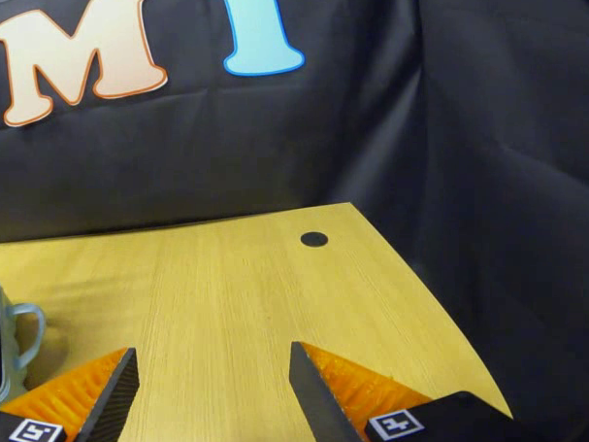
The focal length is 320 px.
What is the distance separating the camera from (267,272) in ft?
1.759

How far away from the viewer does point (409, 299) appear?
18.43 inches

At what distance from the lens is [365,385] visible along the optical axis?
110mm

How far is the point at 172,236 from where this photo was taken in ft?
2.063

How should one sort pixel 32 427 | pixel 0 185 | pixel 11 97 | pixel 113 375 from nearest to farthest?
1. pixel 32 427
2. pixel 113 375
3. pixel 11 97
4. pixel 0 185

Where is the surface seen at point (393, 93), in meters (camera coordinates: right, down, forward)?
(0.270, -0.352, 0.701)

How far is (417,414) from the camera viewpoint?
3.06 inches

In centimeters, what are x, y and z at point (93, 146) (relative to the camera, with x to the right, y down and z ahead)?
(-40.0, -18.0, 52.1)

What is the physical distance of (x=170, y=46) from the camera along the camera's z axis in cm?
49.1

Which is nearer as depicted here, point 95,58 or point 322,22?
point 95,58

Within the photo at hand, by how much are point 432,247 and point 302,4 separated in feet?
2.671

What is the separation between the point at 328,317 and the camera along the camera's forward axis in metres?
0.439

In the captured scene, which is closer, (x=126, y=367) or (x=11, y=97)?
(x=126, y=367)

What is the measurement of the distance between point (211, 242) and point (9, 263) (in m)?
0.487

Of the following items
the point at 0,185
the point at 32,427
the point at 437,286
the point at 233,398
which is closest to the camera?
the point at 32,427

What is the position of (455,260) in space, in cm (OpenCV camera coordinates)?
(48.9, 12.6, 82.9)

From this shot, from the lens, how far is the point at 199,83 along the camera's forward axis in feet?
1.790

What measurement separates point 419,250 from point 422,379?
671mm

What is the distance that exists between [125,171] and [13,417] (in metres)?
0.621

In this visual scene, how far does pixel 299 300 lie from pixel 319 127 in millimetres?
429

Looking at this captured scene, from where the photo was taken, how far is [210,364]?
352 mm

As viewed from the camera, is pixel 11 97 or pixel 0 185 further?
pixel 0 185

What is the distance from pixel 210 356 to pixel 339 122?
0.597 m
